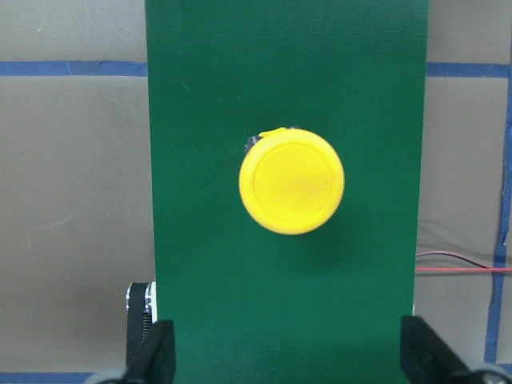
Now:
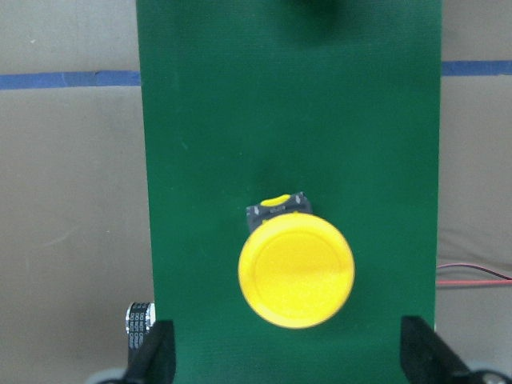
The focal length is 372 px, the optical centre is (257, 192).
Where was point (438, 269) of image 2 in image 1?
[420, 256]
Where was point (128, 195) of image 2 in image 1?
[129, 181]
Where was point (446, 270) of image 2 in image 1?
[426, 258]
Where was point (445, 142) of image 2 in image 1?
[429, 138]
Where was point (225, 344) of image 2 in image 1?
[221, 320]
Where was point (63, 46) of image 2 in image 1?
[69, 36]
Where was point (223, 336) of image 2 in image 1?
[220, 312]
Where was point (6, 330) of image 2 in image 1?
[7, 308]
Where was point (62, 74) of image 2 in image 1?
[67, 63]
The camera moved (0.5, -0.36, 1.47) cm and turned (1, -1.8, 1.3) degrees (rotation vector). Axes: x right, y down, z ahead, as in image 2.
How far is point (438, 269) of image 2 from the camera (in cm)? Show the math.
Match in image 1: (420, 256)
Lens distortion: small
With the camera's turn undone = (420, 256) rotated by (-1, 1.8, -1.3) degrees = (436, 260)
Disparity in y = 260 - 269 = -9 px, too small to triangulate
Estimated depth ≈ 26.9 cm
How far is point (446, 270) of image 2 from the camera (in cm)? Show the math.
Match in image 1: (426, 258)
Lens distortion: small
With the camera's turn undone = (426, 258) rotated by (-1, 1.8, -1.3) degrees = (442, 262)
Disparity in y = 262 - 270 = -8 px, too small to triangulate
Estimated depth ≈ 26.9 cm
